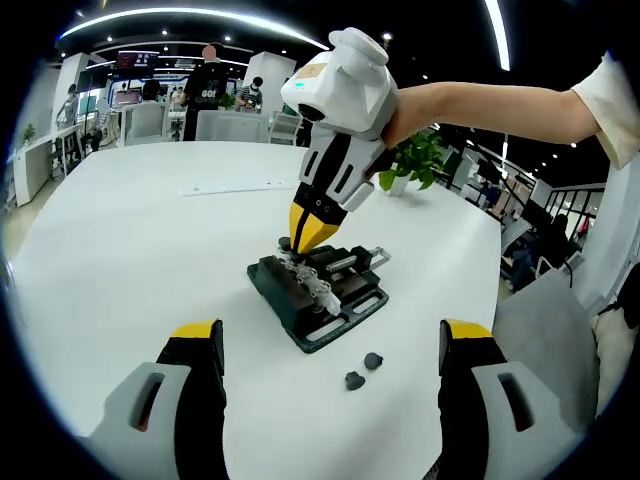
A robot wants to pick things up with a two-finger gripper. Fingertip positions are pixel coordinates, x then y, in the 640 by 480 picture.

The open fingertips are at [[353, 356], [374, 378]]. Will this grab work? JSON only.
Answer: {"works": false, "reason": "slips"}

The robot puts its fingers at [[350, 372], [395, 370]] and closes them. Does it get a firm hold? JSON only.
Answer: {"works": false, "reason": "slips"}

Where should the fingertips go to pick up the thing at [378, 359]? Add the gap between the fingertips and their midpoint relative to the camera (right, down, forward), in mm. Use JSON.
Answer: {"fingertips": [[349, 363], [393, 361]], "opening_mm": 52, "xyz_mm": [46, 138, 188]}

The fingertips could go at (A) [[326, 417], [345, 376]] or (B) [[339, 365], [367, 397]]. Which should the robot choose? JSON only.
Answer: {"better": "B", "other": "finger_hits_object"}

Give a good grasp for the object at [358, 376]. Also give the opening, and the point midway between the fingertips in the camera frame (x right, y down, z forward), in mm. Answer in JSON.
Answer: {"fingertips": [[337, 392], [364, 373]], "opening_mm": 37, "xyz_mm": [22, 144, 163]}

